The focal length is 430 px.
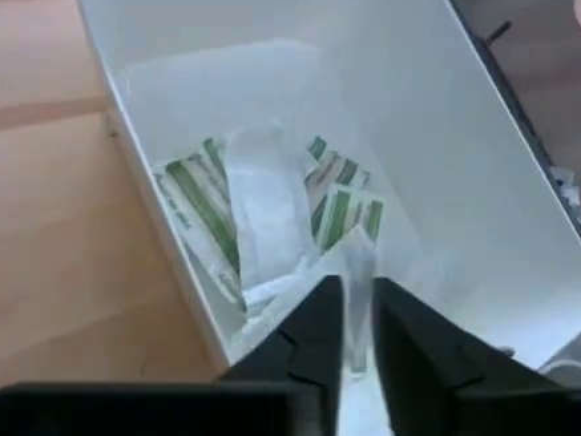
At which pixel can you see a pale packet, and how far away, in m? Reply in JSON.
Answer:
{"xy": [354, 293], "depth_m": 0.199}

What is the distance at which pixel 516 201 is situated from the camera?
173 millimetres

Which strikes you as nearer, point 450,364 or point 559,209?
point 450,364

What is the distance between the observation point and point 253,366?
6.3cm

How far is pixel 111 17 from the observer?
0.165m

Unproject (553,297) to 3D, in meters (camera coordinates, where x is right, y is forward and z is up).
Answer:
(0.104, 0.161, -0.031)

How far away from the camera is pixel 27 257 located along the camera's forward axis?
0.172 metres

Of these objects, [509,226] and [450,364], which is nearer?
[450,364]

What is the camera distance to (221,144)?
0.198m

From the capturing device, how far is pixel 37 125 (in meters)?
0.189

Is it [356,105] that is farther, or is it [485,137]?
[356,105]

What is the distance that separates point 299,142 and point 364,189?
41mm

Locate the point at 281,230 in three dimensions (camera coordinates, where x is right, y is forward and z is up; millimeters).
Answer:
(-4, 195, -6)

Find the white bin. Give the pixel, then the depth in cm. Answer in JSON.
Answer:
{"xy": [475, 184], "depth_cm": 18.8}

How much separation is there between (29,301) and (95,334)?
27 millimetres

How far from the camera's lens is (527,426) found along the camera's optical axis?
39 millimetres

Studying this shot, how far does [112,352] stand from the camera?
17.1 centimetres

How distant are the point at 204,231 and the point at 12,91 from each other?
0.335 ft

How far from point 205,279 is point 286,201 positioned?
53 millimetres
